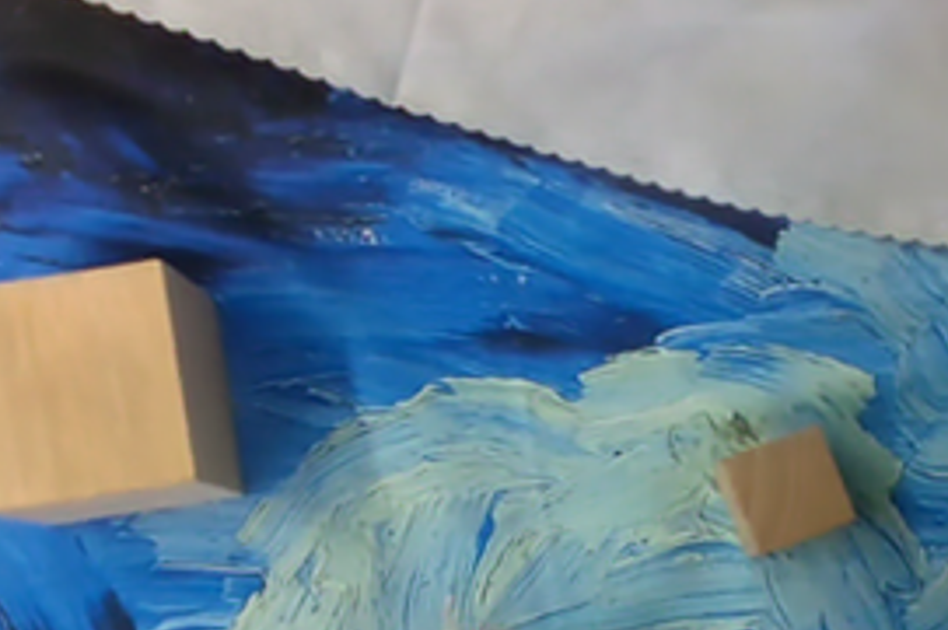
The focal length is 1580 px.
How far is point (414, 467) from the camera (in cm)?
46.5
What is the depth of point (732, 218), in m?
0.47
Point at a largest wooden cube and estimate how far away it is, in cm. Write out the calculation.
Location: (89, 358)
Edge pixels: (75, 275), (109, 514)
Apparent span = sqrt((109 - 75)^2 + (514 - 275)^2) = 241 px
Physical span ≈ 6.3 cm
Depth = focal length * physical span / apparent span = 1580 * 6.3 / 241 = 41.3 cm
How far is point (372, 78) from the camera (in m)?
0.46
